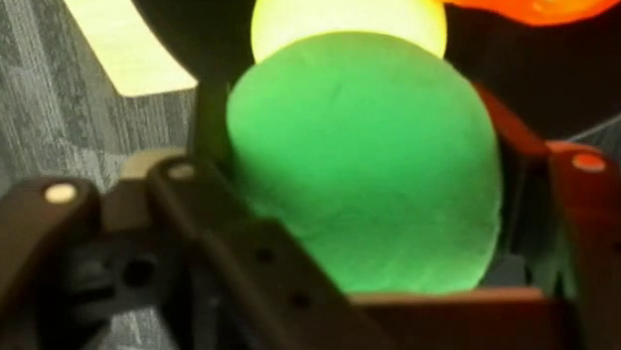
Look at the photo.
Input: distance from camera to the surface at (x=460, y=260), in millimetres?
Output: 137mm
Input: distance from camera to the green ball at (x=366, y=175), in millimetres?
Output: 133mm
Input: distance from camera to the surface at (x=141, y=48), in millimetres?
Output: 316mm
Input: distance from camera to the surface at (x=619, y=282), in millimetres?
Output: 93mm
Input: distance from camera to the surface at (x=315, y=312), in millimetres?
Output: 85mm
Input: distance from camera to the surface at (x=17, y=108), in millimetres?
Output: 1439mm
